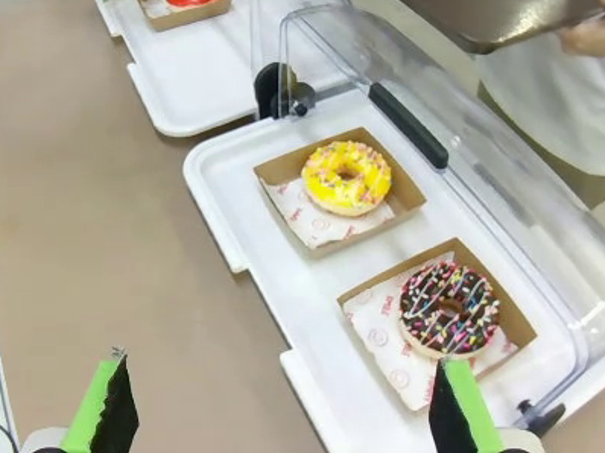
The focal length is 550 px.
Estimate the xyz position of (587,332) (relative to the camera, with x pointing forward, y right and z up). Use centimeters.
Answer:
(31.5, 18.1, -6.7)

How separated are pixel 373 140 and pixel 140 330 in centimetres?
32.6

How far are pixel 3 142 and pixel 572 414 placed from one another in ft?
2.462

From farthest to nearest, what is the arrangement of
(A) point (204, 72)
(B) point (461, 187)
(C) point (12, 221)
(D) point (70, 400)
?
(A) point (204, 72), (C) point (12, 221), (D) point (70, 400), (B) point (461, 187)

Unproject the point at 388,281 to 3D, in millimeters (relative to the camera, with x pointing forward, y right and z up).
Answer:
(523, 83, -53)

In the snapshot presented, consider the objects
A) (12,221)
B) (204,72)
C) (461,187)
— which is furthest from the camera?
(204,72)

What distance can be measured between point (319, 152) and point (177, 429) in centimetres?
32.7

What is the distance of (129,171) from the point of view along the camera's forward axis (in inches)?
24.95

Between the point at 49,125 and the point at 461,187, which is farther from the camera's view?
the point at 49,125

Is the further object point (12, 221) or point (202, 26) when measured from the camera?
point (202, 26)

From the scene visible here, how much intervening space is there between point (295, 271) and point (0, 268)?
33.0 centimetres

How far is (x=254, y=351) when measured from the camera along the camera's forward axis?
0.498 m

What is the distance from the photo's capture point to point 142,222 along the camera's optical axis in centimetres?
58.9

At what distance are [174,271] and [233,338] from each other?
0.100 meters

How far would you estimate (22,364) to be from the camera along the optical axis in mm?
486

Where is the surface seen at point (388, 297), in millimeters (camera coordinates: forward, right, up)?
(518, 82, -67)

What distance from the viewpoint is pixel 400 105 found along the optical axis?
0.401m

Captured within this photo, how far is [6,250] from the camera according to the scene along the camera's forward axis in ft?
1.863

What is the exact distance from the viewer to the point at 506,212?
0.361 meters

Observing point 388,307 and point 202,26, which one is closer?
point 388,307

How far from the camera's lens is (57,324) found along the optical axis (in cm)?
51.3

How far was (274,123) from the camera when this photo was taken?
647 millimetres

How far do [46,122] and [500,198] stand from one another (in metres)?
0.600
